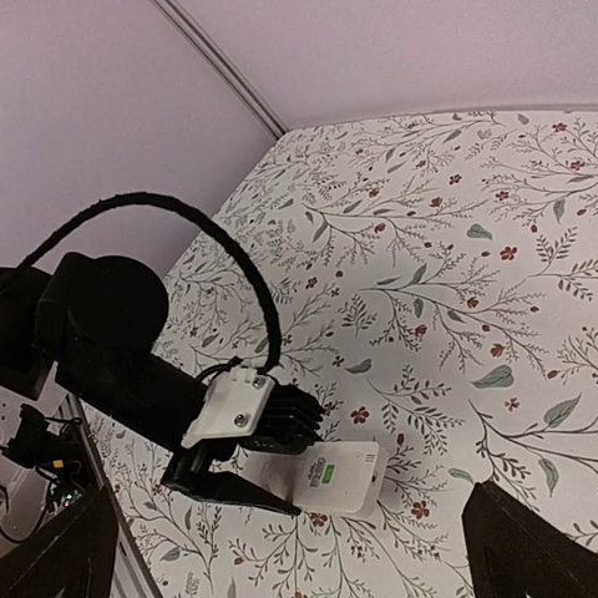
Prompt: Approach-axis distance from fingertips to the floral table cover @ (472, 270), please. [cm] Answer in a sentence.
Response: The approach depth from the fingertips to the floral table cover @ (472, 270) is about 28.3 cm.

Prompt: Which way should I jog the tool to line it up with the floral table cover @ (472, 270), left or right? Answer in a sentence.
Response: The side of the gripper that the floral table cover @ (472, 270) is on is the right.

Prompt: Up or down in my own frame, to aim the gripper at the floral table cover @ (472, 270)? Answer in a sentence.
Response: For pointing at the floral table cover @ (472, 270), the required vertical shift in the tool frame is down.

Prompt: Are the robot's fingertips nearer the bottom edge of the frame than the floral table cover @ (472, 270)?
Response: Yes.

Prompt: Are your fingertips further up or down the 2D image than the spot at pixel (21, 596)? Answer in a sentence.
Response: In the 2D image, the fingertips appear further up.

